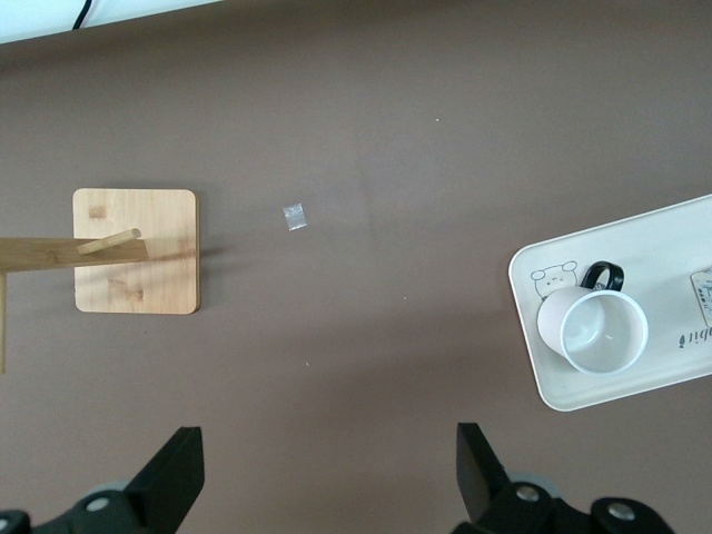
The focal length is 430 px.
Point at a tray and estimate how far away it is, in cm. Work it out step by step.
Pixel: (525, 323)
Opposite edges: (606, 223), (650, 390)
Size in pixels = sqrt((650 - 606)**2 + (390 - 223)**2) = 173 px
Physical size ~ 22.4 cm
Distance from the camera = focal length * physical size / size in pixels = 430 * 22.4 / 173 = 55.7 cm
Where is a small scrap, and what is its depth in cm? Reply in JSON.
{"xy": [294, 216], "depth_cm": 55.2}
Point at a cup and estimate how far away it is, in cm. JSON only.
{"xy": [602, 333], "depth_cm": 54.6}
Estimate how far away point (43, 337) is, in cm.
57.2
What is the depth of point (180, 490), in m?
0.132
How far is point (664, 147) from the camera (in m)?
0.532
